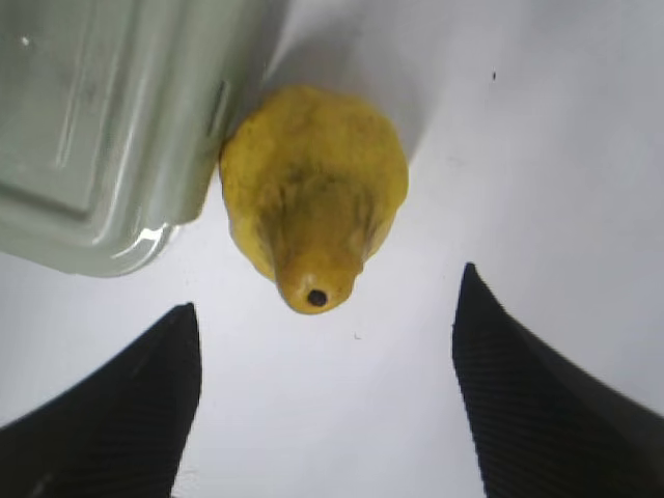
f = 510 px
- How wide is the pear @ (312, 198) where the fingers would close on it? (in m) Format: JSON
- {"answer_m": 0.065}
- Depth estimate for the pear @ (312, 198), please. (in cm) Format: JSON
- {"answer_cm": 15.5}
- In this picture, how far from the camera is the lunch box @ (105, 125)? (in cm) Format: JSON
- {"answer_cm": 15.8}
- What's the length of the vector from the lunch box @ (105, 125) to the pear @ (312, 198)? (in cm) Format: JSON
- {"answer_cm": 6.8}
